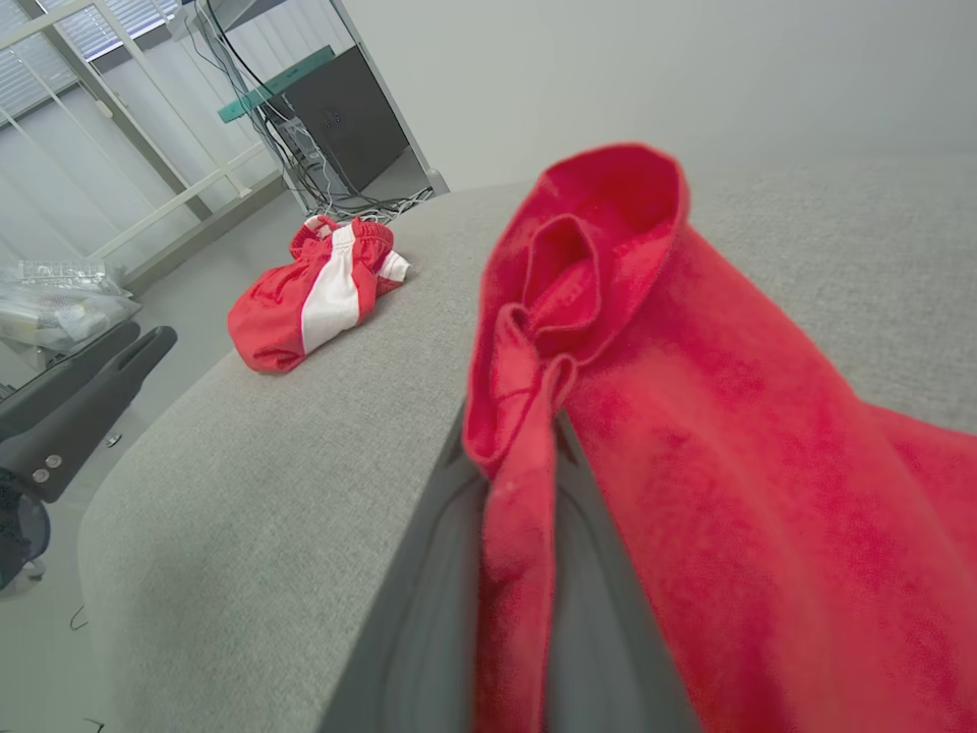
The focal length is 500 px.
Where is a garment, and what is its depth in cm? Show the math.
Position in the image: (310, 298)
Endpoints: (243, 359), (381, 225)
Apparent size = √((381 − 243)² + (359 − 225)²) = 192 px
Real size ≈ 14.7 cm
Distance from the camera = focal length × real size ÷ apparent size = 500 × 14.7 ÷ 192 = 38.3 cm
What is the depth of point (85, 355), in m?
0.223
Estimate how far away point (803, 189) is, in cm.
29.5
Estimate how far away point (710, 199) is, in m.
0.327
